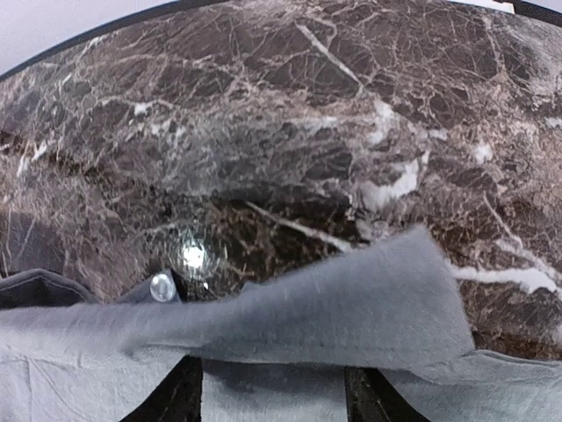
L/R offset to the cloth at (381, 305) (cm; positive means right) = 3.7
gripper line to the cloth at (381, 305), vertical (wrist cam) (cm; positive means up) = 1.7
